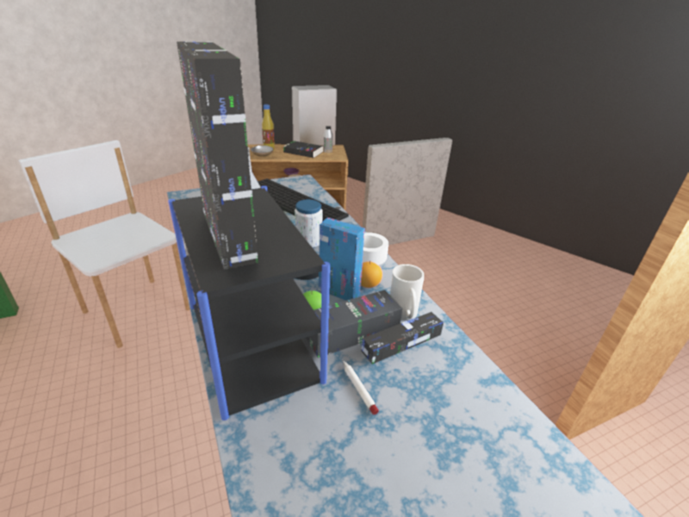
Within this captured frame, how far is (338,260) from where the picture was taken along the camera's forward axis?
0.956m

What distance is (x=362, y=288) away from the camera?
41.47 inches

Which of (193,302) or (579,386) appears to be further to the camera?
(579,386)

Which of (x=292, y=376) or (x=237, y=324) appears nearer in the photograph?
(x=237, y=324)

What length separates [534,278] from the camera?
264.8 cm

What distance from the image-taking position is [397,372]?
820 mm

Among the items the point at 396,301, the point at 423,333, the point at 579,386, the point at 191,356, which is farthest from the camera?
the point at 191,356

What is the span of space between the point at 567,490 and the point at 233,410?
560 mm

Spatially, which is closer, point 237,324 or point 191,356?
point 237,324

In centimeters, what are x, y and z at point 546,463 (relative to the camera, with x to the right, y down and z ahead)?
(33.5, 33.9, 67.1)

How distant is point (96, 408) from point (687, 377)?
8.992 feet

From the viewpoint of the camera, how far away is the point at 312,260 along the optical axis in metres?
0.649

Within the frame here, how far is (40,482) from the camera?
1.437 metres

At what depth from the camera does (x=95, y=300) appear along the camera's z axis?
2.278m

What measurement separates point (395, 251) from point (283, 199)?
1538 millimetres

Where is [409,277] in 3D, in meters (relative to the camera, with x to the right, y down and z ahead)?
(0.156, 0.046, 0.967)

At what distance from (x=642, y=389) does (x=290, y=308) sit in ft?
5.692

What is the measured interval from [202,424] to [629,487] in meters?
1.662

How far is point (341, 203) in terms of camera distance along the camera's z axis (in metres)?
2.385

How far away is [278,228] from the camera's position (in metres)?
0.732

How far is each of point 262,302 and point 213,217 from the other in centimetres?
21.1

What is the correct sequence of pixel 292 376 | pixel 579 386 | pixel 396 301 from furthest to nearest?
pixel 579 386, pixel 396 301, pixel 292 376

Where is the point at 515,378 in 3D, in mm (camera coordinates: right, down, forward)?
(817, 574, 1931)
